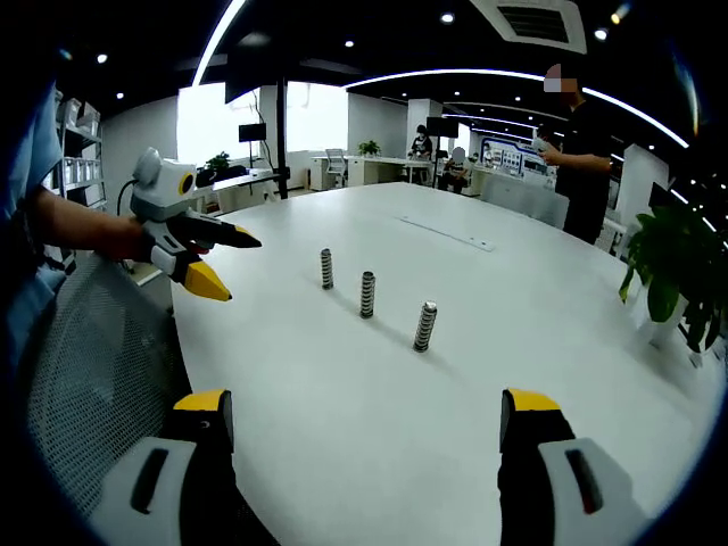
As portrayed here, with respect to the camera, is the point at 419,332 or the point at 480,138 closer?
the point at 419,332

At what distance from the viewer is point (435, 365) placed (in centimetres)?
22.7

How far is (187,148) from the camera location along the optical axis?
2.716m

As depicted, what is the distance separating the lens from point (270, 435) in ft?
0.506

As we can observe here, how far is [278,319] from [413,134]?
5968mm

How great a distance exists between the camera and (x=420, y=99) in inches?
173.54

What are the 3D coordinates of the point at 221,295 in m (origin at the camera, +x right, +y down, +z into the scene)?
(-0.112, 0.010, 0.158)

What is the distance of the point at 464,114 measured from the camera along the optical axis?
4974 mm

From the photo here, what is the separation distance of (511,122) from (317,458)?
7.204 meters

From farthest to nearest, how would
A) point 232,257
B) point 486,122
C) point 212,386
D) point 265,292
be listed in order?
point 486,122 > point 232,257 > point 265,292 > point 212,386

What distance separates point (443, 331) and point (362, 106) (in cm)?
590.2

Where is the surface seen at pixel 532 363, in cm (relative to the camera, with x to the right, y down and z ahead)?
(19.1, 9.5, 21.9)

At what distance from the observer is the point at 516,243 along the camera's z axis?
1.793ft

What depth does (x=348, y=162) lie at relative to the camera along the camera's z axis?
3.808 m

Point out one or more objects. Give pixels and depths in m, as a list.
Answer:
- pins (366, 294): 0.275 m

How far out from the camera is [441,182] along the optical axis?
378.9 cm

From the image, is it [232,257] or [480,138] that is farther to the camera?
[480,138]

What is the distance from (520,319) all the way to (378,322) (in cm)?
20.3
